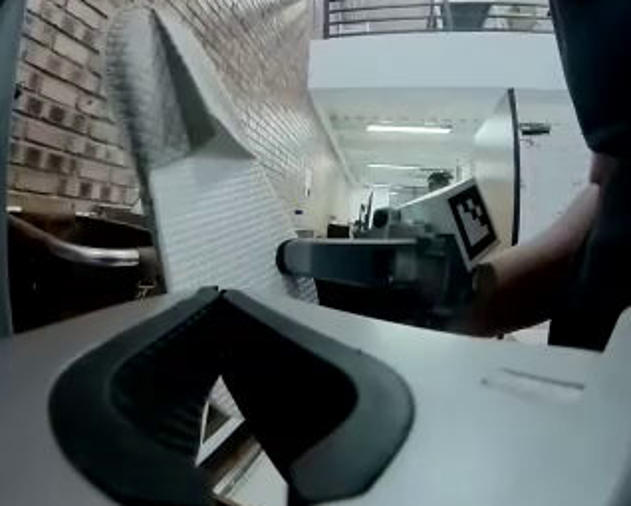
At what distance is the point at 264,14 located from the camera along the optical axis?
5.264 ft

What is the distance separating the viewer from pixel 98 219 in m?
0.633

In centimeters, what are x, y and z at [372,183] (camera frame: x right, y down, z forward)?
(108.9, -125.2, 572.4)

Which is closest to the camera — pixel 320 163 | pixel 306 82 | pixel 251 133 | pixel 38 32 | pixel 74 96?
pixel 38 32

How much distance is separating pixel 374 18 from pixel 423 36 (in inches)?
27.04

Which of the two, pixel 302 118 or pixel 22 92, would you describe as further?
pixel 302 118

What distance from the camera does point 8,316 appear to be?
19.2 cm

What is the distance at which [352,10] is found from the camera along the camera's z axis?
294.1 cm

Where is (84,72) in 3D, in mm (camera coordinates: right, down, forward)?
(-598, -449, 527)

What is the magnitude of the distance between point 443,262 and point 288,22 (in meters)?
2.724

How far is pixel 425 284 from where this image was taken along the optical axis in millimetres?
255

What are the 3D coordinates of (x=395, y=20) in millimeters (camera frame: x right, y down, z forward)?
(1133, -2565, 2905)

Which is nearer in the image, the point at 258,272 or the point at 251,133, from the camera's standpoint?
the point at 258,272

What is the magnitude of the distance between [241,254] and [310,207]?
371.7 cm

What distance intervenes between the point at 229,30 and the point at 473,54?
2.743 metres

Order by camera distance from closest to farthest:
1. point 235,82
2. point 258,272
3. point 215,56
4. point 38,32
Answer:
point 258,272 → point 38,32 → point 215,56 → point 235,82

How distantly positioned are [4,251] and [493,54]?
12.603 feet

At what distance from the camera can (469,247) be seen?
0.832ft

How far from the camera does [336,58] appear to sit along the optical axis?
2892 mm

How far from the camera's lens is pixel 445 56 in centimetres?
273.5

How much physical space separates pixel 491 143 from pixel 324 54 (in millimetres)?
2105

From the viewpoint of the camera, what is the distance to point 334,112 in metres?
3.713

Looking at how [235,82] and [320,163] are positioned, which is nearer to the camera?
[235,82]
